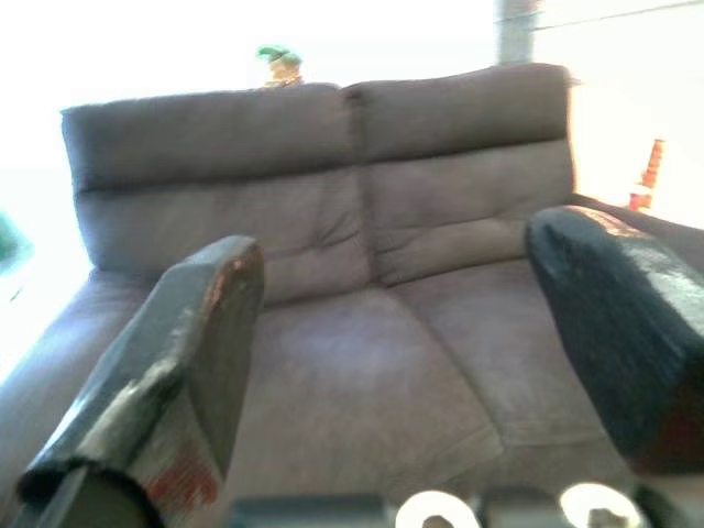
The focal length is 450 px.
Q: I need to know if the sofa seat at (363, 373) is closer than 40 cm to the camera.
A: No.
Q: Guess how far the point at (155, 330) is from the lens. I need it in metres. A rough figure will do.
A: 0.06 m.
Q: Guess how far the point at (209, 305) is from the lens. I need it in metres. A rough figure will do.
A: 0.07 m.
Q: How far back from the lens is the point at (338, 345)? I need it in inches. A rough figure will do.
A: 34 in.
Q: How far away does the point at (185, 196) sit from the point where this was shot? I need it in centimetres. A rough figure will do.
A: 97 cm.
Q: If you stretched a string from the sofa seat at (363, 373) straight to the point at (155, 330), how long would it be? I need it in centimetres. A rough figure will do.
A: 75 cm.
